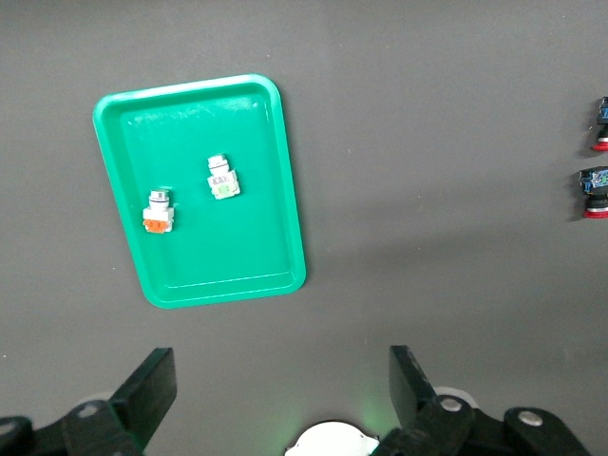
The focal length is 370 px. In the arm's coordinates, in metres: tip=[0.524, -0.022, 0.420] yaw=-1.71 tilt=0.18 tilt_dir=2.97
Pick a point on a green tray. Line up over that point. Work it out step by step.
Green tray: pixel (231, 249)
Where the gripper would land: (301, 199)
Gap right in the picture ~ -0.116 m
Gap up in the picture ~ -0.079 m
Picture right, in the arm's axes = (cos(yaw), sin(yaw)) = (cos(-1.71), sin(-1.71)) = (-0.139, -0.990)
Picture up, in the arm's axes = (-sin(yaw), cos(yaw)) = (0.990, -0.139)
Move = gap right * picture right + gap up * picture up = -0.116 * (-0.139, -0.990) + (-0.079) * (0.990, -0.139) = (-0.062, 0.126) m
New position = tip + move = (0.524, -0.022) + (-0.062, 0.126) = (0.462, 0.104) m
Length of the move = sqrt((-0.062)**2 + 0.126**2) = 0.140 m
Lined up before moving (within 0.02 m)? 0.140 >= 0.02, so no
